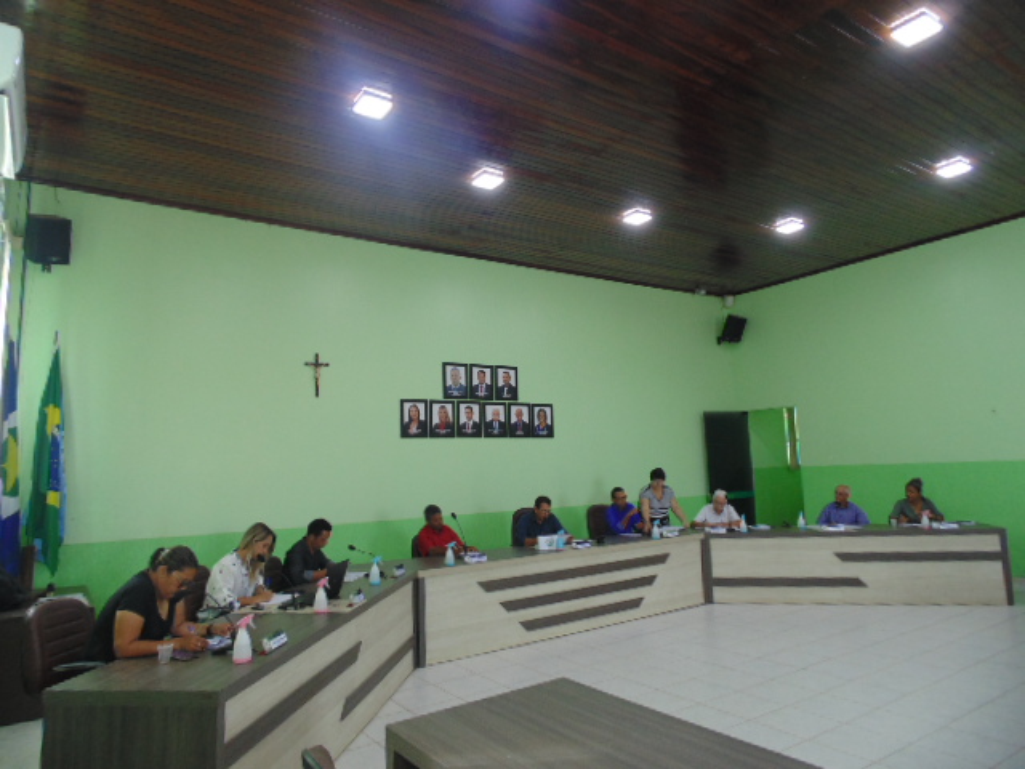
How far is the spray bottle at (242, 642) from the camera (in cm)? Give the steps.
Opposite edges: (243, 617), (243, 664)
True size ~ 21.0 cm
Size in the image = 664 - 617 = 47 px
Focal length ~ 650 px
Depth = focal length * true size / size in the image = 650 * 21.0 / 47 = 290.4 cm
